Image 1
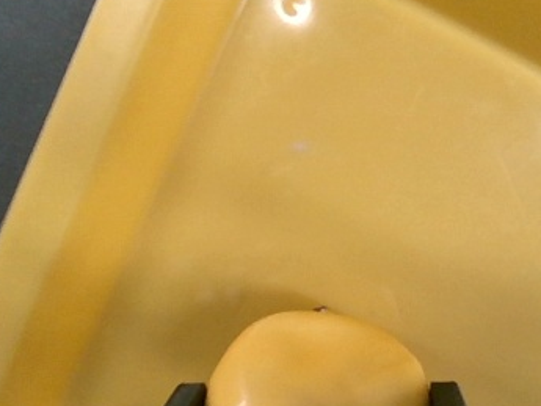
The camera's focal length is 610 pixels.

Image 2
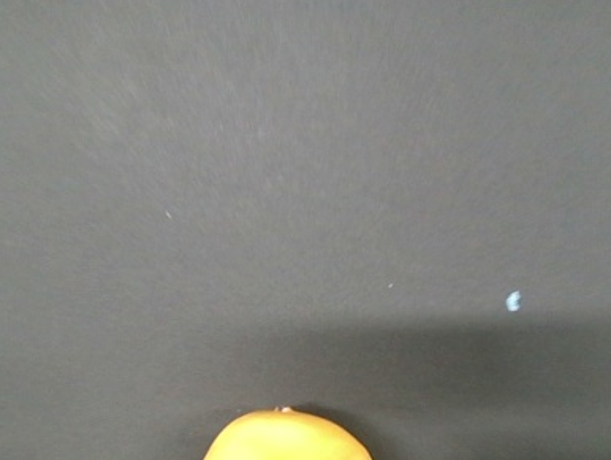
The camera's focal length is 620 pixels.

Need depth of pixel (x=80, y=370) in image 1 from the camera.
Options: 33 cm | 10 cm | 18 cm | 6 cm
18 cm
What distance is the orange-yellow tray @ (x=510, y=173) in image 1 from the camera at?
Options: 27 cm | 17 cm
17 cm
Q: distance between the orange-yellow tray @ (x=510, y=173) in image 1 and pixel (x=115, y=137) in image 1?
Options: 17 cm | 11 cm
11 cm
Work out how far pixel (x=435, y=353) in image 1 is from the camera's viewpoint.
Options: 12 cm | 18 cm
18 cm
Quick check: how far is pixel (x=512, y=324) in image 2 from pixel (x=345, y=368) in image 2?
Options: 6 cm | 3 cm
6 cm
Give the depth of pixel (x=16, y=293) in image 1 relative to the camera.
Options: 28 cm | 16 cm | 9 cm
16 cm
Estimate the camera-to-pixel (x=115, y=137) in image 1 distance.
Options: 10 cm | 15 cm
15 cm
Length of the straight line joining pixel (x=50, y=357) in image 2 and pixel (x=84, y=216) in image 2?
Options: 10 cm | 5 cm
5 cm
